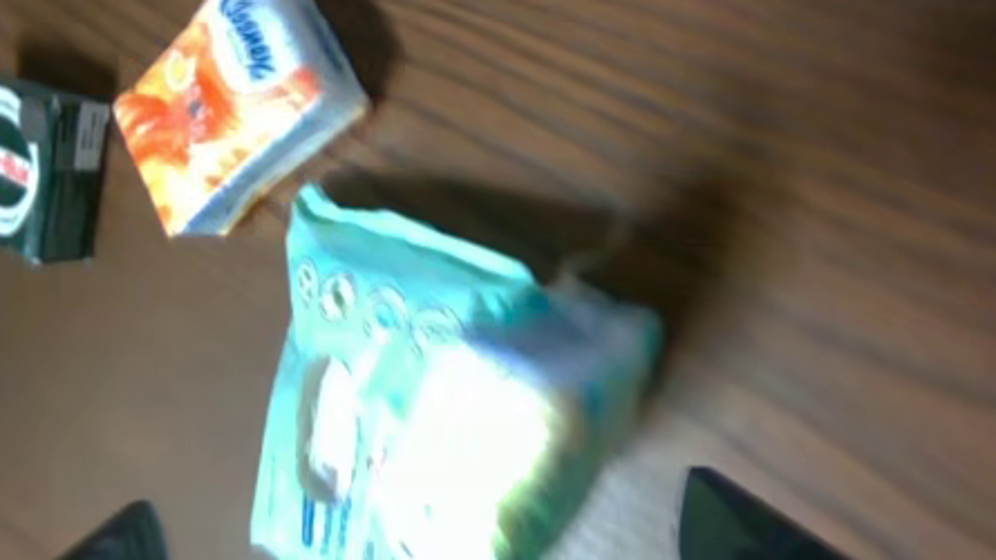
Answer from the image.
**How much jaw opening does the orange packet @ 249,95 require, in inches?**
Approx. 2.0 inches.

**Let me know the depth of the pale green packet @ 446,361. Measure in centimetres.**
Approx. 13.4 centimetres.

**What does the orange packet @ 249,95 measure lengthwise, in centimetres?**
Approx. 7.5 centimetres.

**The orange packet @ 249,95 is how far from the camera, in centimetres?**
Approx. 19.8 centimetres.

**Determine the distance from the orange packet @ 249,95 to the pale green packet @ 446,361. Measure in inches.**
Approx. 4.1 inches.

